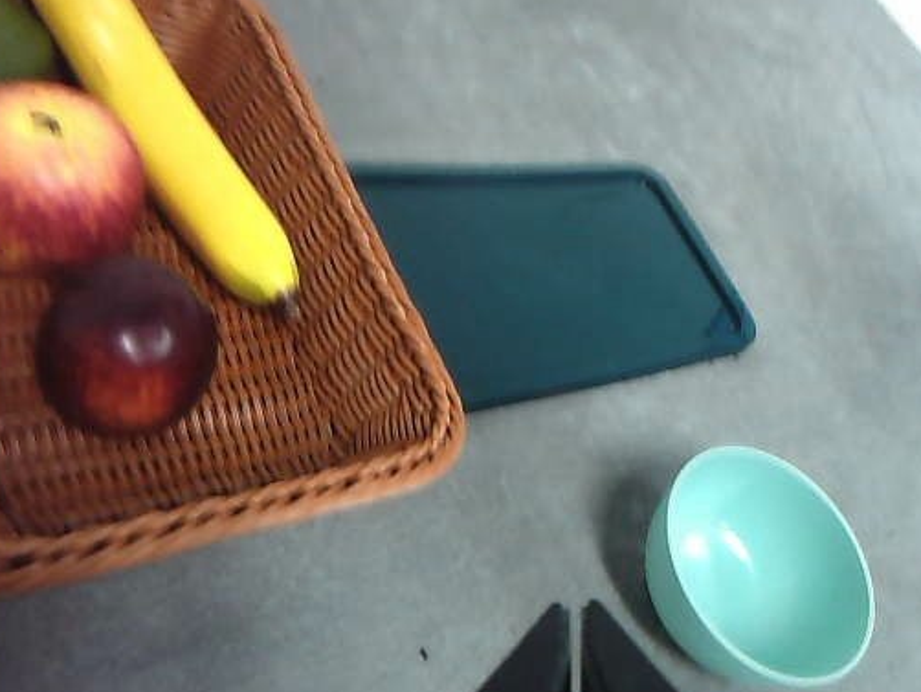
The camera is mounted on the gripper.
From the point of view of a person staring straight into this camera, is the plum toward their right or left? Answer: Right
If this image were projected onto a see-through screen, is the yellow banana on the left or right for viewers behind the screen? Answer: Right
